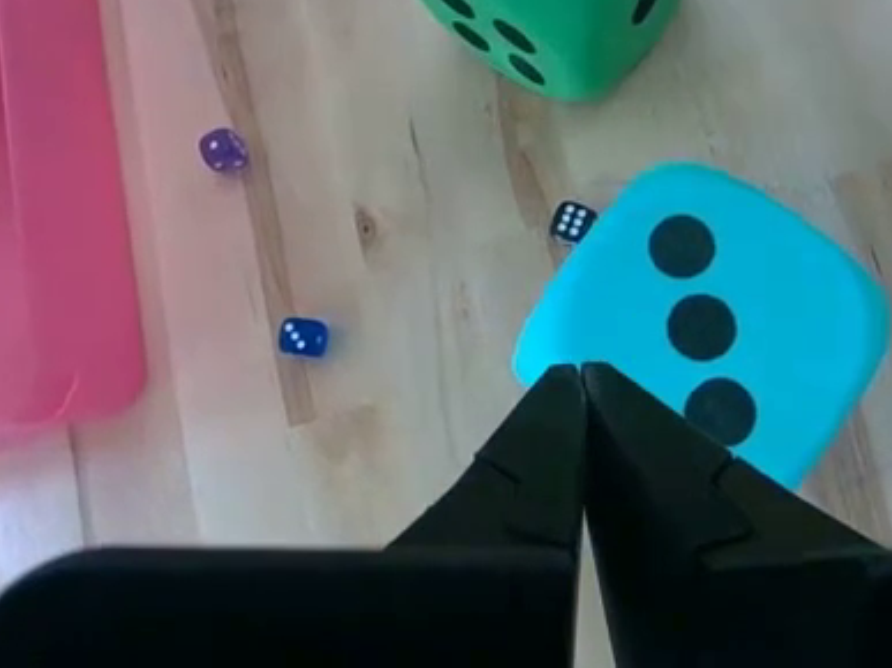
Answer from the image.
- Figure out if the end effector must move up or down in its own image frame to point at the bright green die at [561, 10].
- Up
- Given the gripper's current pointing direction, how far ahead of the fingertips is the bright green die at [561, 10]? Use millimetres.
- 134 millimetres
